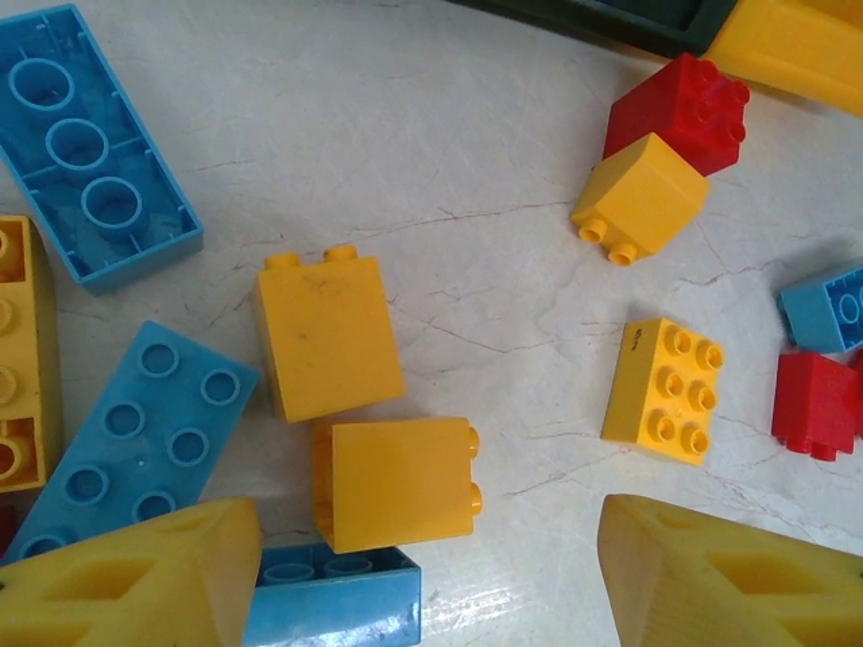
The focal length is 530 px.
<question>Is the straight-line distance from the robot's fingertips to the yellow lego at [664, 390] more than 19 cm? Return a boolean.</question>
<answer>False</answer>
<question>Along the camera's axes, how far is it from the orange-yellow brick at [31, 407] to the yellow block brick at [391, 481] in each of left/right, up/down and forward/back? Roughly is fine.</question>
<answer>8 cm to the right, 2 cm down and 2 cm forward.</answer>
